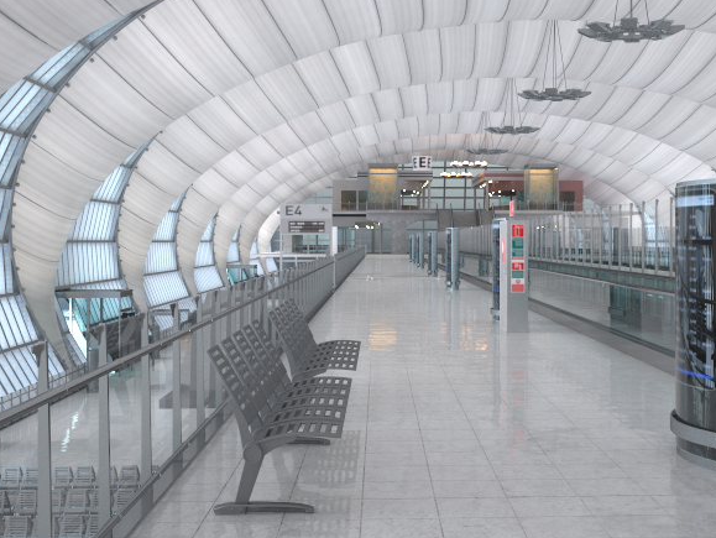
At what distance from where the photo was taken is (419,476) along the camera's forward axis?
691 cm

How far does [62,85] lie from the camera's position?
43934 millimetres

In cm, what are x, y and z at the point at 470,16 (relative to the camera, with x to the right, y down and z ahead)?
(510, -1143, 4912)

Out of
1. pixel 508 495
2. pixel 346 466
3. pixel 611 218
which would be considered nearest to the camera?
pixel 508 495

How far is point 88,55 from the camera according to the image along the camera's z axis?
43.4m

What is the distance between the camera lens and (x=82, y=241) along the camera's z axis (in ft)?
192

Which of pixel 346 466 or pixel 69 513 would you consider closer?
pixel 69 513

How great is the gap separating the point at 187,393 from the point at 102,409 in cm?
252

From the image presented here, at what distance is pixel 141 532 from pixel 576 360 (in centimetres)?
860

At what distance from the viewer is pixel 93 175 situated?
48.8 meters

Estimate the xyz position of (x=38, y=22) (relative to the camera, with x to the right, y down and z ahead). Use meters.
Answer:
(-8.47, -6.57, 29.80)

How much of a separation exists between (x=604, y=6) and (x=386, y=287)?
20.7 meters

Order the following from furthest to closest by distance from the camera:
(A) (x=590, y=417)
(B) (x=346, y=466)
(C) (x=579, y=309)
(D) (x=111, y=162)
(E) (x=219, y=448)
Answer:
(D) (x=111, y=162)
(C) (x=579, y=309)
(A) (x=590, y=417)
(E) (x=219, y=448)
(B) (x=346, y=466)

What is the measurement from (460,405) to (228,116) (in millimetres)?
55866

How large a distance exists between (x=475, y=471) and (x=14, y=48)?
26303mm

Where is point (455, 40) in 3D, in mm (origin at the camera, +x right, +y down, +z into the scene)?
(5598, -13107, 62200)

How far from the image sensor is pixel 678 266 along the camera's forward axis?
7395 mm

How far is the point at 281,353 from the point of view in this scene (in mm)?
14456

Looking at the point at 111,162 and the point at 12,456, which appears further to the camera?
the point at 111,162

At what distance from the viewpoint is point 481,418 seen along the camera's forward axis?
29.9 ft

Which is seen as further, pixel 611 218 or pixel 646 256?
pixel 611 218

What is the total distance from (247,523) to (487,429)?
316 cm

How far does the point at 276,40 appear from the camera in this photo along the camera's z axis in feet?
153
